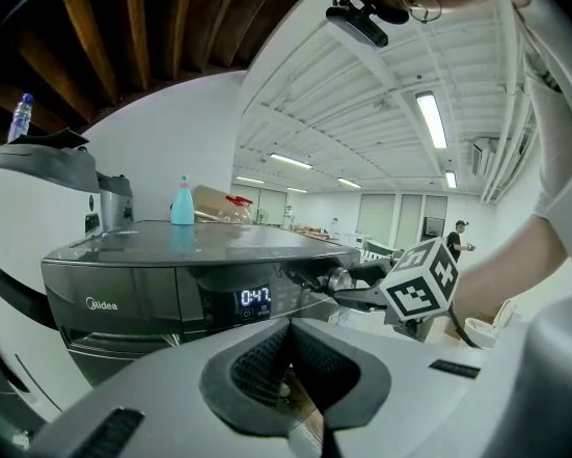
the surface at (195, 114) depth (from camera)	50 inches
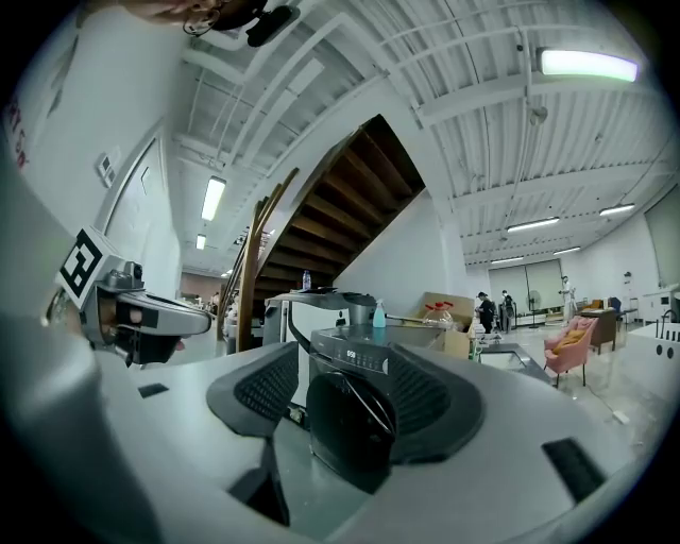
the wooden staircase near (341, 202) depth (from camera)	69 inches
